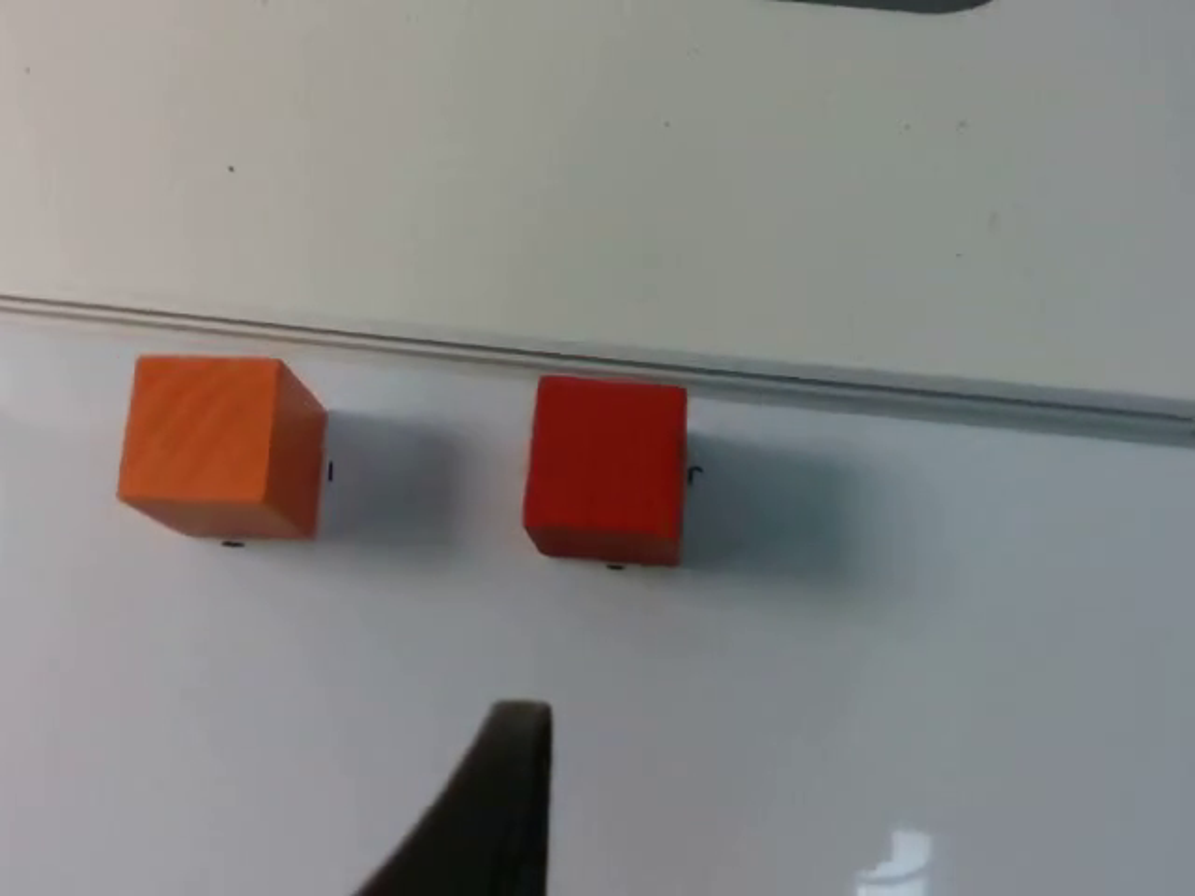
Measured across, the orange cube at (215, 450) comes to 2.7 inches.
The span of the red cube at (607, 469) from edge to edge is 1.9 inches.
The z-distance from the camera to the orange cube at (215, 450) is 14.3 inches.
